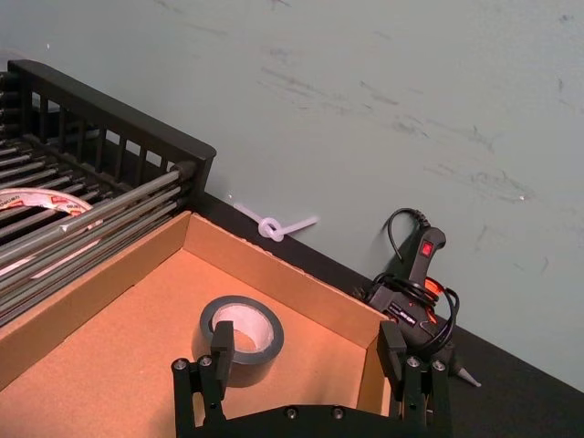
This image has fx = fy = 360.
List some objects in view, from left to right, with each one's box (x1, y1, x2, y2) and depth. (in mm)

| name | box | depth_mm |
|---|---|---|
| cardboard box | [0, 213, 389, 437] | 221 |
| red white tape roll | [0, 188, 99, 278] | 294 |
| black metal rack | [0, 60, 216, 209] | 330 |
| gray duct tape roll | [193, 296, 284, 387] | 267 |
| white plastic strip | [234, 203, 319, 242] | 398 |

